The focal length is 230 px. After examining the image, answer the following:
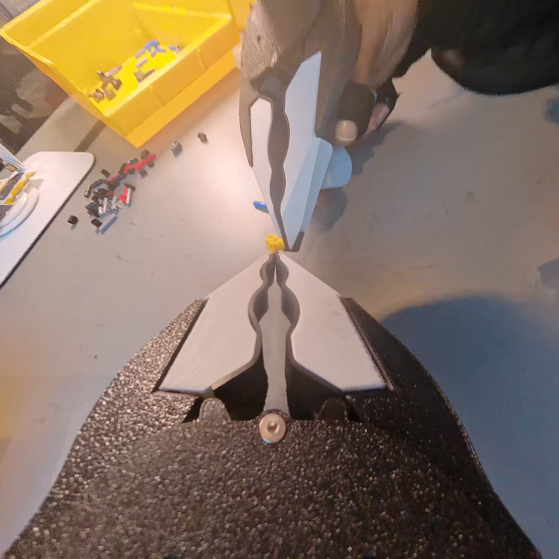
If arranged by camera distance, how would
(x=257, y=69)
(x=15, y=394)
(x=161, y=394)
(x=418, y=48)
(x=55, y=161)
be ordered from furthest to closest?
(x=55, y=161) → (x=15, y=394) → (x=418, y=48) → (x=257, y=69) → (x=161, y=394)

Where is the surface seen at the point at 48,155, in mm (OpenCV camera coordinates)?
(-360, -193, 365)

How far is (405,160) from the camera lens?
20.2 cm

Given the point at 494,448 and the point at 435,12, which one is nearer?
the point at 494,448

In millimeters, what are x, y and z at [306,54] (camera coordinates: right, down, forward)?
(14, -119, 124)

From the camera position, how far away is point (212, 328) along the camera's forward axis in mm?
83

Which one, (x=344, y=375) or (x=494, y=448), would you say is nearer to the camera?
(x=344, y=375)

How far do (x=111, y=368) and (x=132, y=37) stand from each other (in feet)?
1.92

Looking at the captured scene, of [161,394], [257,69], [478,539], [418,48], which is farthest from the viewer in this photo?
[418,48]

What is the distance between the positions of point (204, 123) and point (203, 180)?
10.4 centimetres

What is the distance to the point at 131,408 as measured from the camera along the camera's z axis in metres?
0.06

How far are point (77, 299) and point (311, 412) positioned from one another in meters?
0.24

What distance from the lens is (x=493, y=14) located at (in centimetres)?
17.8

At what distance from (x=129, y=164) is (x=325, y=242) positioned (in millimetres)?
278

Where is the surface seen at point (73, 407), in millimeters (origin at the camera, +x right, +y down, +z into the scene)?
(-162, 100, 184)

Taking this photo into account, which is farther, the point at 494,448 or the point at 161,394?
the point at 494,448

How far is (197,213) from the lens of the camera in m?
0.24

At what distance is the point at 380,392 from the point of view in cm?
6.4

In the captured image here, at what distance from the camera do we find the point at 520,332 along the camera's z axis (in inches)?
5.27

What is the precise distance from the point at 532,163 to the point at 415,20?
0.424 feet

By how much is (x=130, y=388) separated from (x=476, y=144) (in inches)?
10.82

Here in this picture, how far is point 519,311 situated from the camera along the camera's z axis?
13.8 cm

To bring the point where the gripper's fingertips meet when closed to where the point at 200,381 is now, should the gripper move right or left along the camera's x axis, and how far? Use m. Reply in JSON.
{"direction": "left", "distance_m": 0.022}

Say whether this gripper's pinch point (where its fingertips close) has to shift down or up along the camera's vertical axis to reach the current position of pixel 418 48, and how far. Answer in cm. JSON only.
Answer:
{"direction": "up", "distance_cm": 15.9}

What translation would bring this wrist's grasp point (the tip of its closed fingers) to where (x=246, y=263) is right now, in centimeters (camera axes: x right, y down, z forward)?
(-2.8, 0.1, 4.7)

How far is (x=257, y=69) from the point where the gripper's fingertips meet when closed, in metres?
0.12

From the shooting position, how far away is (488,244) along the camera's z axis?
15.7 centimetres
